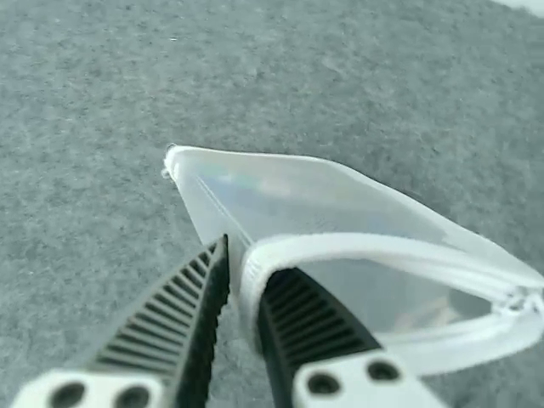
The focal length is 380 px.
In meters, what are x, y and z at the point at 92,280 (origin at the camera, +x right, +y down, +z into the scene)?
(-0.135, 0.055, 0.290)

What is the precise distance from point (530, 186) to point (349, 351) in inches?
14.57

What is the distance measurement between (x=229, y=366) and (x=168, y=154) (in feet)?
0.581

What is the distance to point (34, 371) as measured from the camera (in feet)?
0.884

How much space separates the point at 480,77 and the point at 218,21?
272mm

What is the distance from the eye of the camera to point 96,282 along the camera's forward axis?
0.290 m

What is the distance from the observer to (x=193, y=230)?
12.16 inches

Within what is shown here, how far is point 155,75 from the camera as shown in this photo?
0.347 m

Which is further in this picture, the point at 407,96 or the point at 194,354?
the point at 407,96

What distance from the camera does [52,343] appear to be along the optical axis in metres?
0.276

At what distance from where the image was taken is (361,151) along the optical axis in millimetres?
353

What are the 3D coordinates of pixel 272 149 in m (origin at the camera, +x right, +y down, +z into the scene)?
(0.001, -0.051, 0.340)

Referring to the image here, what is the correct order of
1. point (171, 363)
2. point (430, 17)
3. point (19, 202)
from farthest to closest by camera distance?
point (430, 17), point (19, 202), point (171, 363)

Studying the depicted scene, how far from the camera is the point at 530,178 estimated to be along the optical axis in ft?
1.212

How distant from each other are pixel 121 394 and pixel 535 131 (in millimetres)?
442

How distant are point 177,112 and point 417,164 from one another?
0.225 meters

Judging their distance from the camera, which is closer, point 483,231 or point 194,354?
point 194,354

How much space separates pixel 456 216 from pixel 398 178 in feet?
0.203

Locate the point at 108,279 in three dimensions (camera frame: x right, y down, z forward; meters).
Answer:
(-0.123, 0.055, 0.291)

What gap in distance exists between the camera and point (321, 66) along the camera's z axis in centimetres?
37.5

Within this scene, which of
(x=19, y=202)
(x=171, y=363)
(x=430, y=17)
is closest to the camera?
(x=171, y=363)

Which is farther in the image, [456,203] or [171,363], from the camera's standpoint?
[456,203]

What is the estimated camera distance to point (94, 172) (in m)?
0.313
